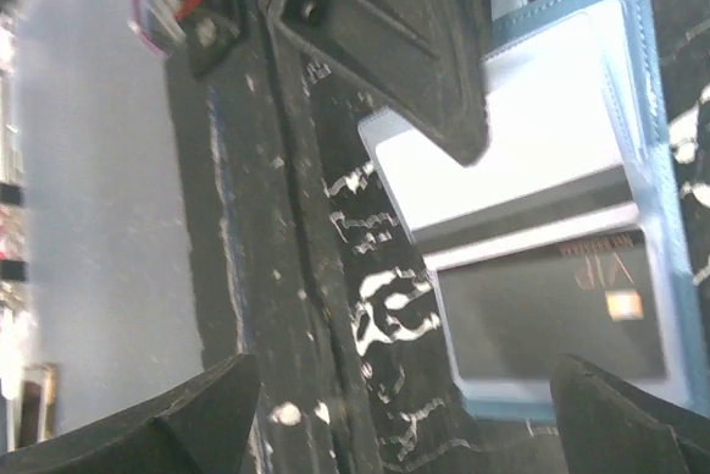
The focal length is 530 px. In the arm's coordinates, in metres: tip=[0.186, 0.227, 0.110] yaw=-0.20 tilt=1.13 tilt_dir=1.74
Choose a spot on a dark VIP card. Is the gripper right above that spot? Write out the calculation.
Dark VIP card: pixel (572, 290)
Going straight down, the gripper lands at: (527, 363)
Offset right in the image ≈ 0.024 m
Offset up in the image ≈ 0.026 m
Image right, in the arm's axes = (cos(yaw), sin(yaw)) = (cos(-0.20), sin(-0.20)) = (0.980, -0.199)
Image up, in the arm's axes = (-sin(yaw), cos(yaw)) = (0.199, 0.980)
Move = offset right × image right + offset up × image up = 0.024 × (0.980, -0.199) + 0.026 × (0.199, 0.980) = (0.029, 0.021) m
New position = tip + move = (0.186, 0.227) + (0.029, 0.021) = (0.215, 0.248) m
Distance to move = √(0.029² + 0.021²) = 0.036 m
Lined up (within 0.02 m)? 0.036 ≥ 0.02, so no
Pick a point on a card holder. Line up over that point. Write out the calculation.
Card holder: pixel (519, 218)
Going straight down, the gripper lands at: (527, 363)
Offset right in the image ≈ 0.013 m
Offset up in the image ≈ 0.051 m
Image right, in the arm's axes = (cos(yaw), sin(yaw)) = (cos(-0.20), sin(-0.20)) = (0.980, -0.199)
Image up, in the arm's axes = (-sin(yaw), cos(yaw)) = (0.199, 0.980)
Move = offset right × image right + offset up × image up = 0.013 × (0.980, -0.199) + 0.051 × (0.199, 0.980) = (0.023, 0.047) m
New position = tip + move = (0.186, 0.227) + (0.023, 0.047) = (0.209, 0.274) m
Distance to move = √(0.023² + 0.047²) = 0.052 m
Already lined up (within 0.02 m)? 0.052 ≥ 0.02, so no
